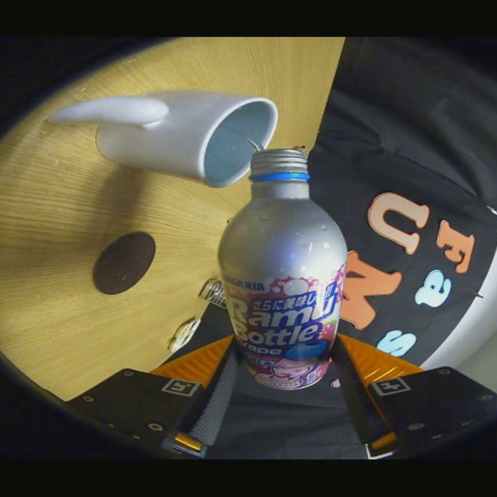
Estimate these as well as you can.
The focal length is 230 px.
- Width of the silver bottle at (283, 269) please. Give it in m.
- 0.054 m
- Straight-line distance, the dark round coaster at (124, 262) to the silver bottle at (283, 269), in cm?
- 20.9 cm
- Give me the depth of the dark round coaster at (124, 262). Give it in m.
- 0.204 m
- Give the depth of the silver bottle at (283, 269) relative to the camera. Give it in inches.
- 3.3 in
